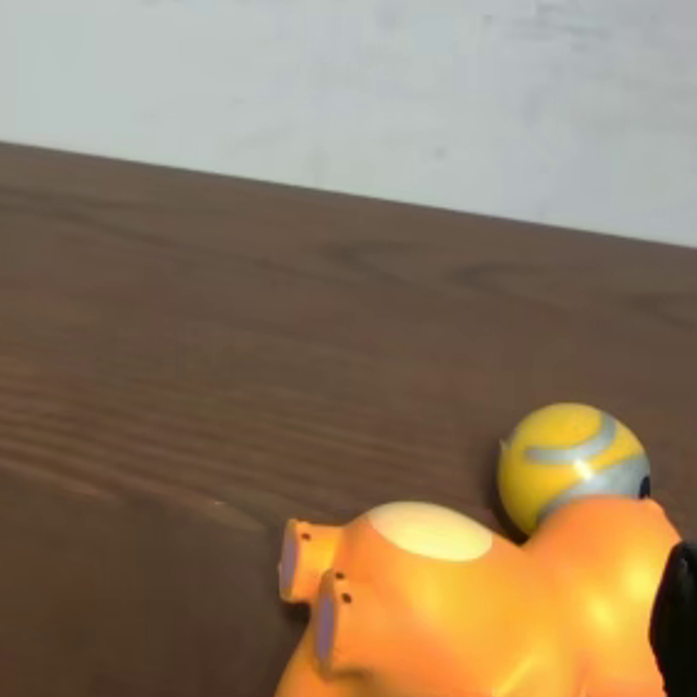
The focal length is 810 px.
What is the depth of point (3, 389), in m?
0.385
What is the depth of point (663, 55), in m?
0.523
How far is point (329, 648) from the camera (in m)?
0.214
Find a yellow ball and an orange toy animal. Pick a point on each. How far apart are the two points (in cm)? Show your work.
Yellow ball: at (577, 458), depth ≈ 29.9 cm
Orange toy animal: at (465, 624), depth ≈ 22.0 cm
Difference across the image ≈ 6.9 cm
Depth difference = 29.9 - 22.0 = 7.9 cm
Distance = √(difference across the image² + depth difference²) = √(6.9² + 7.9²) = 10.5 cm
